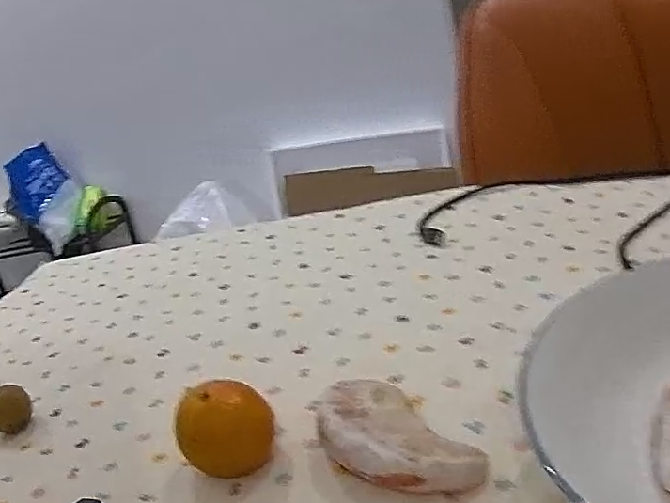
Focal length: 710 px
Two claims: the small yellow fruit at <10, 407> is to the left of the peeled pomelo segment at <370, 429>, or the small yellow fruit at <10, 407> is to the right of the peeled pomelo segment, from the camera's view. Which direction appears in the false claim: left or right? right
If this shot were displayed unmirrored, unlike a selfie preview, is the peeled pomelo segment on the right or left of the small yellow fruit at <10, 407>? right
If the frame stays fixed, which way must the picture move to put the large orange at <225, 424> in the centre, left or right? right
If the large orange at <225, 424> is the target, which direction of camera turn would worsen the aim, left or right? right
